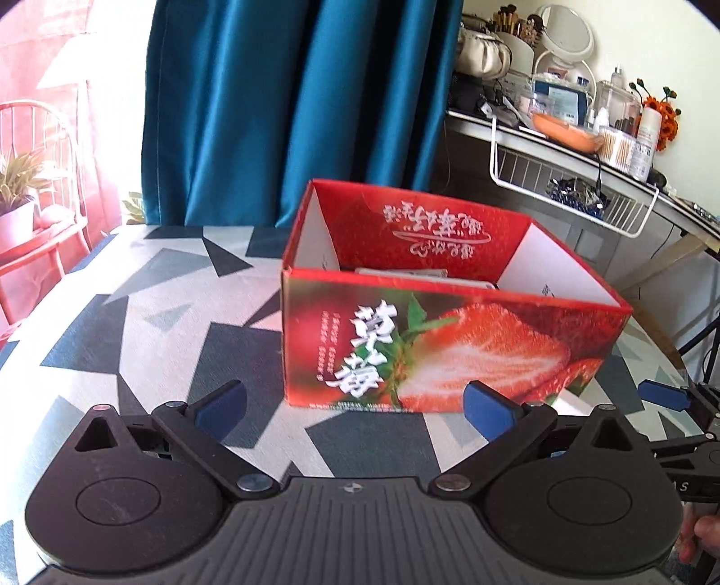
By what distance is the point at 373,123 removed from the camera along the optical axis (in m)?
0.49

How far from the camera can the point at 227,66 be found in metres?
0.34

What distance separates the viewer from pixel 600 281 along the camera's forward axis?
27.8cm

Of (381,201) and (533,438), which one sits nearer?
(533,438)

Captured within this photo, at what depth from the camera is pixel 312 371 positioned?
0.805 ft

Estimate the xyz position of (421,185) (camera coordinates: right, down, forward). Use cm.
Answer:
(12.1, -21.3, 56.6)

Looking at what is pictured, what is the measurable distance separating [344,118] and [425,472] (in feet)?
1.53

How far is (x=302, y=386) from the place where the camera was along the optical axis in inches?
10.03

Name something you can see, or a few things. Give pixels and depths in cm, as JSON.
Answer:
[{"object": "patterned table", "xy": [134, 324], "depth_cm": 31.5}, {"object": "blue curtain", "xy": [293, 104], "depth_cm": 43.5}, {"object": "red strawberry-print cardboard box", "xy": [450, 341], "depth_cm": 23.2}]

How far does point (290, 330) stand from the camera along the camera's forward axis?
0.22 m

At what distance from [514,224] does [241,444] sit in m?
0.42

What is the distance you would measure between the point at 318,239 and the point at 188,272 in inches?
8.05

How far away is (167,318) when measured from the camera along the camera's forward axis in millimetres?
332

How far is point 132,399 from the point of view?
23.9 cm

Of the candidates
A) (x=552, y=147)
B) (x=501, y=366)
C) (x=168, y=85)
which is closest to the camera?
(x=501, y=366)

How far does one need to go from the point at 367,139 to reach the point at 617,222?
53.7 centimetres

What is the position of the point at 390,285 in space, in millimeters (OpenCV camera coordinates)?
(22, -11, 206)

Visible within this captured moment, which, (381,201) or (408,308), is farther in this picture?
(381,201)
